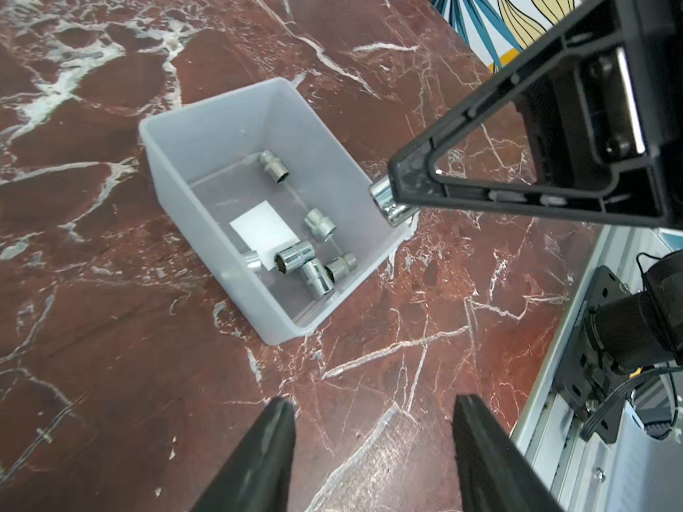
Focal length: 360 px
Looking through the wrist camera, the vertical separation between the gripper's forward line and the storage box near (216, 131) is 19 millimeters up.
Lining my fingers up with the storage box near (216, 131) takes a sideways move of 109 millimeters left.
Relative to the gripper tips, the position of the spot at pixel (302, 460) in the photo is lower.
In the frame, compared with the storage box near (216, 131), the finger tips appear lower.
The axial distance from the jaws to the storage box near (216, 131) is 183 millimeters.
